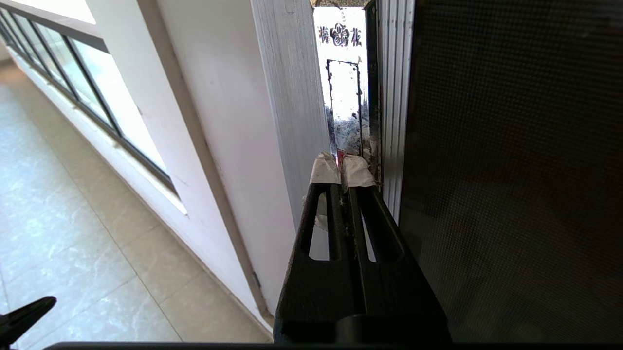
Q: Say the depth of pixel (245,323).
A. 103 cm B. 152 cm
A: B
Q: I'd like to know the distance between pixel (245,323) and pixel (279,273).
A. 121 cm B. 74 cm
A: B
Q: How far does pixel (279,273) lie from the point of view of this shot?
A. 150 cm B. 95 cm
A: B
